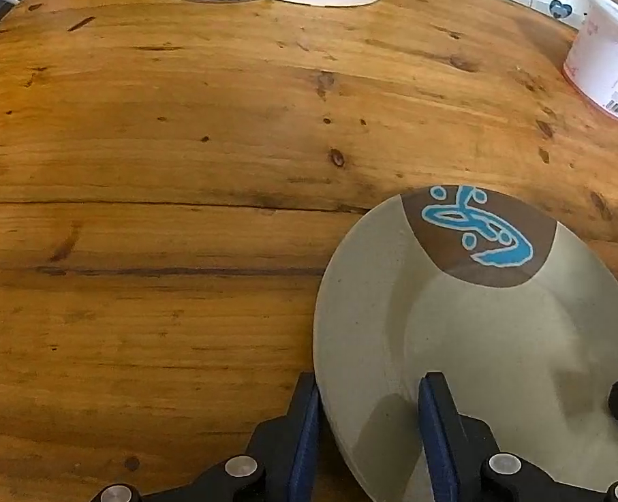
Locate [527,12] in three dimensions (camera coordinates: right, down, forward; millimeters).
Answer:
(259, -306, 409)

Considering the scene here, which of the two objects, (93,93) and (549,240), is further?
(93,93)

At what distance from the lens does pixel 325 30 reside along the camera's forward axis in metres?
0.262

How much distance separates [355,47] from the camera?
25.5 centimetres

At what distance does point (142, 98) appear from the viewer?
19.6 cm

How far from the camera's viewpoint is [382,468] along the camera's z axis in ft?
0.343

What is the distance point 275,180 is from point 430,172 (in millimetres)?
78

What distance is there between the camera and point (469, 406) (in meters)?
0.127

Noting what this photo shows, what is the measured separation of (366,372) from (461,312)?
0.048m

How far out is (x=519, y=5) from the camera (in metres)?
0.419

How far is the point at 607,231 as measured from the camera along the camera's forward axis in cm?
20.8

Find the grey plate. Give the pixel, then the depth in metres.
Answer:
[478, 361], 0.136 metres

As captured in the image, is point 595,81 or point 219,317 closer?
point 219,317

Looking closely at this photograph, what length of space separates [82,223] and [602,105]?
1.314 ft

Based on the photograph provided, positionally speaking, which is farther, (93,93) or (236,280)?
(93,93)

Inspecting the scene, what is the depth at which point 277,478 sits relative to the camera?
76 millimetres

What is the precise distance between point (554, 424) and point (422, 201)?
10.1 centimetres

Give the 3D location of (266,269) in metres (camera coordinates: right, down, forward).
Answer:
(-0.016, 0.007, 0.156)
